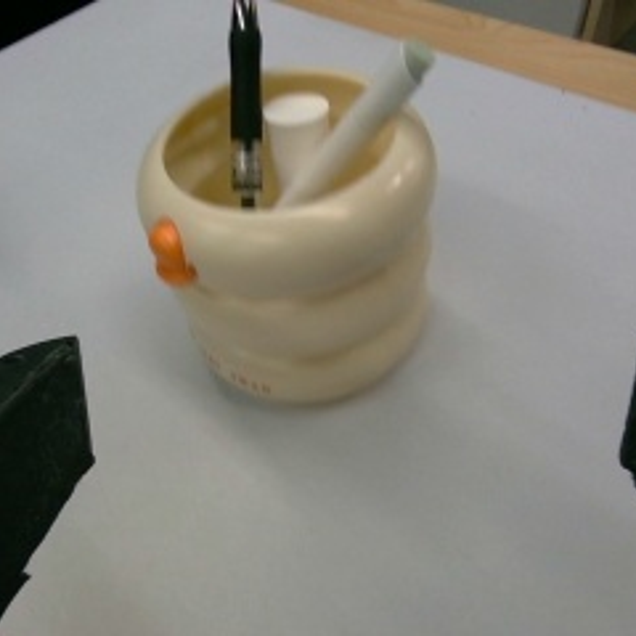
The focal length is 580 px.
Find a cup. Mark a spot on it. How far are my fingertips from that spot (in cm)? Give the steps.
Where the fingertips would meet: pixel (346, 351), depth ≈ 11.2 cm
Cup: pixel (295, 282), depth ≈ 17.1 cm
Ahead = object depth − fingertip depth = 17.1 − 11.2 = 5.9 cm
Right of the fingertips ≈ -1.0 cm
Down from the fingertips ≈ -1.7 cm
Straight-line distance = √(ahead² + right² + down²) = √(5.9² + (-1.0)² + (-1.7)²) = 6.2 cm
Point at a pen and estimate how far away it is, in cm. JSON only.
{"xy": [245, 41], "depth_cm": 18.8}
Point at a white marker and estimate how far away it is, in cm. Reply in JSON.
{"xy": [393, 86], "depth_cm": 16.8}
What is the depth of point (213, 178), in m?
0.219
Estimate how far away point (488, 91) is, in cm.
35.9
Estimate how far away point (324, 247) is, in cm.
16.5
